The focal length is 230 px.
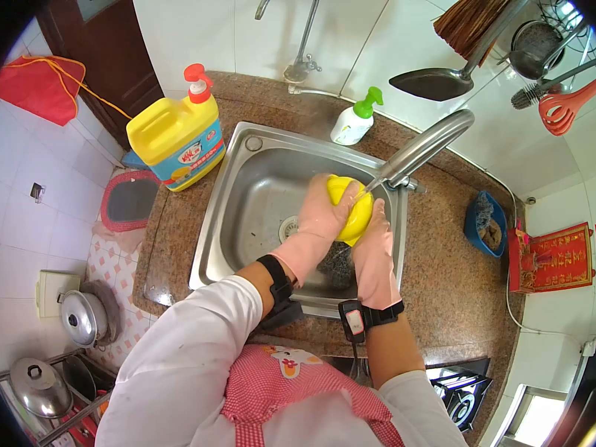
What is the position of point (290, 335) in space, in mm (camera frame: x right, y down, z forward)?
(-16, 223, 416)

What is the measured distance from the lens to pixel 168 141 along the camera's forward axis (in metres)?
0.282

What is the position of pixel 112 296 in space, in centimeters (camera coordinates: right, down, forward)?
(-115.0, 43.0, 99.6)

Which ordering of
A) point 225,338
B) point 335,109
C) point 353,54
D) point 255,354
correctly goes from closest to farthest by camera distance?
point 225,338, point 255,354, point 353,54, point 335,109

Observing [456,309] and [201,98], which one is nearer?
[201,98]

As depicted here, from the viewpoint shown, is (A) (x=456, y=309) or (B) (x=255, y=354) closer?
(B) (x=255, y=354)

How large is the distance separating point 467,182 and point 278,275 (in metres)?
0.667

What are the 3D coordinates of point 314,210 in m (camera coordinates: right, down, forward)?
(0.027, -0.022, 0.374)

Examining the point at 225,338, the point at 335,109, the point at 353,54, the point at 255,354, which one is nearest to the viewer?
the point at 225,338

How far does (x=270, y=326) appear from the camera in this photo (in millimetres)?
320

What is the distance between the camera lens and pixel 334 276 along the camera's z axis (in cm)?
59.2

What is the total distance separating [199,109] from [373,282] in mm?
376

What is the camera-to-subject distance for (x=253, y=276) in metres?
0.293

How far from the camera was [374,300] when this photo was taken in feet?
1.041

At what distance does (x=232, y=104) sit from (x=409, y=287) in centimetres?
62.5

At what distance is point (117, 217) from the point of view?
1.113 meters

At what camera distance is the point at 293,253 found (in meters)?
0.325

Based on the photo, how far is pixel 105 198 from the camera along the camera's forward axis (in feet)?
3.662

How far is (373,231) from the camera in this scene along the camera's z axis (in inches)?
14.18

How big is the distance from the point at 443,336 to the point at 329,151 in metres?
0.578

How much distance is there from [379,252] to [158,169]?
0.385m

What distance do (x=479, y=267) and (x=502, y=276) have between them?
0.168 m

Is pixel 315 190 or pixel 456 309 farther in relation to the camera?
pixel 456 309
